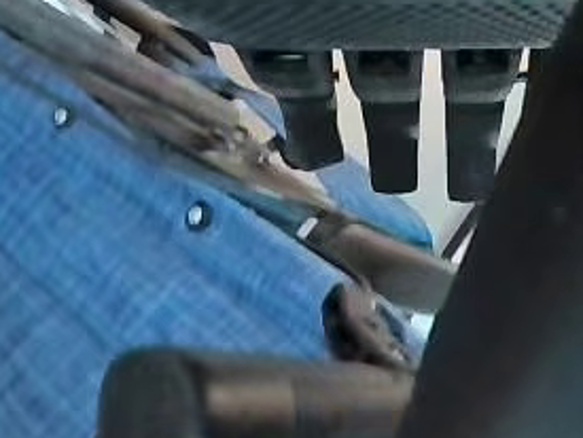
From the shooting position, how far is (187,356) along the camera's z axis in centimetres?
13.9

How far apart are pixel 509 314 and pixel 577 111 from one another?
0.059 feet

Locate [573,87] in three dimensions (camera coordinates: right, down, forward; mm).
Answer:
(22, -11, 48)

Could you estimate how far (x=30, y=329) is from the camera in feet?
1.270

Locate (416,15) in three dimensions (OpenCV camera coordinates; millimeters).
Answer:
(13, -21, 67)

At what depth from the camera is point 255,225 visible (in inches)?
13.53

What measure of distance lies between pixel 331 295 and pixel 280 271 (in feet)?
0.138

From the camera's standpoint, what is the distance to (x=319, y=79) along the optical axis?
5.19 inches

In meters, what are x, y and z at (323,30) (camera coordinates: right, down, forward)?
(0.004, -0.022, 0.077)

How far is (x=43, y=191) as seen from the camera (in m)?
0.415

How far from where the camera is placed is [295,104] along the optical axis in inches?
5.50

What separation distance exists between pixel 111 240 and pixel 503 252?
1.123ft

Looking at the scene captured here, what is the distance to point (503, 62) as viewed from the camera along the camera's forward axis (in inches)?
5.26

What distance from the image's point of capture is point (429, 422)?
0.063 meters

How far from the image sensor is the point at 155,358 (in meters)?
0.140
